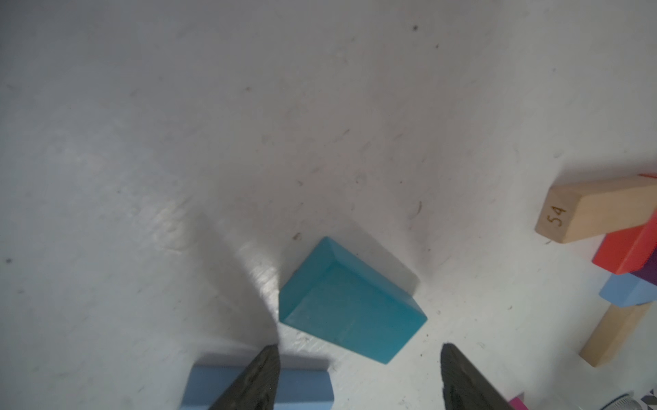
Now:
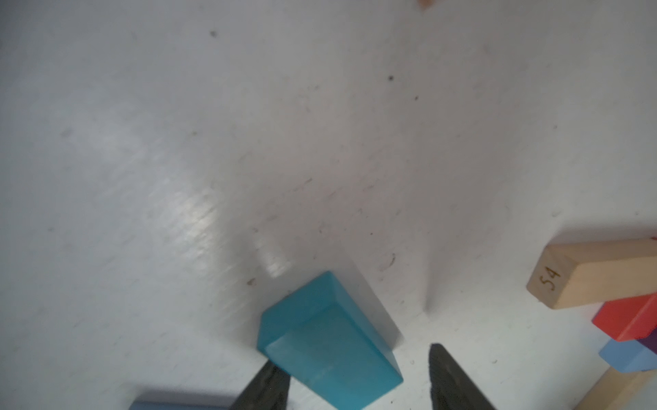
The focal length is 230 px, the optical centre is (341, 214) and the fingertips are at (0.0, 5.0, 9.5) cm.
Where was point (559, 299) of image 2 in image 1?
[567, 232]
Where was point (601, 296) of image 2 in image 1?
[602, 228]
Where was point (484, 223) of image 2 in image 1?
[496, 168]
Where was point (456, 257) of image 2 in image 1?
[473, 203]
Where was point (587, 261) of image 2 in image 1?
[589, 193]
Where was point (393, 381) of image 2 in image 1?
[417, 321]
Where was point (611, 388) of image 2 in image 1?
[612, 327]
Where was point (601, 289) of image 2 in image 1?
[603, 221]
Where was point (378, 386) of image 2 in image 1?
[405, 330]
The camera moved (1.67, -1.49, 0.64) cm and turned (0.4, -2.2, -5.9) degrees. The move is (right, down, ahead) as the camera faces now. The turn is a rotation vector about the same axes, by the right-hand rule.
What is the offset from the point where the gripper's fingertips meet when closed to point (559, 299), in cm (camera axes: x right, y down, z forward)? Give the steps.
Match in image 1: (567, 232)
Lens distortion: small
With the camera's turn undone = (567, 232) rotated by (-0.4, 2.2, 5.9) degrees = (582, 259)
Parallax in y = 259 − 299 = -40 px
Pixels from centre = 259 − 214 = 45 px
Depth = (focal length × move down − pixels from centre × move ahead) / parallax = (230 × (-1.49) − 45 × 0.64) / (-40) = (-342.7 − 28.8) / (-40) = -371.5 / (-40) = 9.3 cm
Right of the camera ≈ 8.8 cm
Down from the camera ≈ 3.2 cm
From the fingertips = (right, down, depth) − fingertips = (8.8, 3.2, 9.3) − (0.0, 5.0, 9.5) = (8.8, -1.8, -0.2) cm
Would closing now pinch that exact spot? no
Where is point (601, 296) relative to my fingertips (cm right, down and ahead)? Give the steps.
Match in image 1: (602, 228)
Lens distortion: small, but non-square pixels can throw off triangulation
Depth by eye ≈ 10.9 cm
Right of the camera ≈ 12.3 cm
Down from the camera ≈ 3.6 cm
From the fingertips = (right, down, depth) − fingertips = (12.3, 3.6, 10.9) − (0.0, 5.0, 9.5) = (12.3, -1.4, 1.4) cm
Would closing now pinch that exact spot? no
